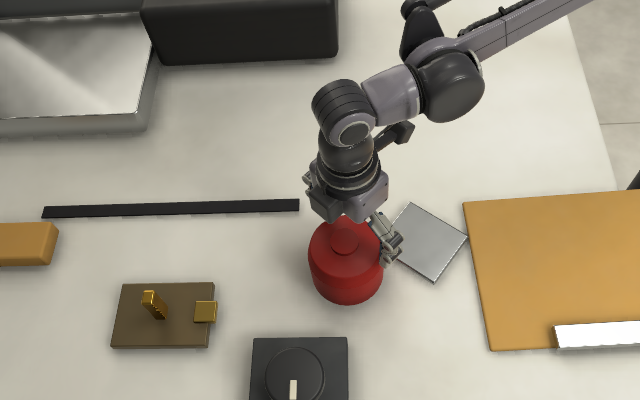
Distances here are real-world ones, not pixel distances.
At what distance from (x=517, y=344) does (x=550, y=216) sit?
197 mm

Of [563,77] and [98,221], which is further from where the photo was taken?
[563,77]

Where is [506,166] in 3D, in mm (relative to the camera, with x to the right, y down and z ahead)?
(282, -51, 874)

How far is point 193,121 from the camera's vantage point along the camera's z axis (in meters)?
0.97

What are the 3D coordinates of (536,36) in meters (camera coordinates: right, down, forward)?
(0.376, -0.284, 1.004)

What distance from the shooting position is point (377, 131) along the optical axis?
927 mm

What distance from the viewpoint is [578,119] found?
2.976 feet

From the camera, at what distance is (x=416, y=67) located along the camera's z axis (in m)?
0.54

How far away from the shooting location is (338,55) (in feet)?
3.35

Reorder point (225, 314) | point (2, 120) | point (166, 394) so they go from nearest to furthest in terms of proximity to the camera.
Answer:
1. point (166, 394)
2. point (225, 314)
3. point (2, 120)

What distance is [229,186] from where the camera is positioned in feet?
2.94

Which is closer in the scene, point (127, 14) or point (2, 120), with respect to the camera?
point (2, 120)

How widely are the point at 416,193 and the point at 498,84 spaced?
0.834 ft

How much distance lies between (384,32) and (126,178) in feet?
1.69

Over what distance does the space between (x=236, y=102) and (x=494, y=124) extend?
426 mm

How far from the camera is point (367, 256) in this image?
2.373ft

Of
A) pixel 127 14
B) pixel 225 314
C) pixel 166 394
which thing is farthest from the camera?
pixel 127 14

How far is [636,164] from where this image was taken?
1.84 m

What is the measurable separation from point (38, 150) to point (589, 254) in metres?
0.87

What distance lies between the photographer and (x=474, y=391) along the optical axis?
0.71 meters

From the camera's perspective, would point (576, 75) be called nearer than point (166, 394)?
No

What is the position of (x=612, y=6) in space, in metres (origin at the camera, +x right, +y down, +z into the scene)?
(1.111, -0.735, 2.198)

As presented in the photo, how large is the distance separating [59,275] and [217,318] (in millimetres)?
250
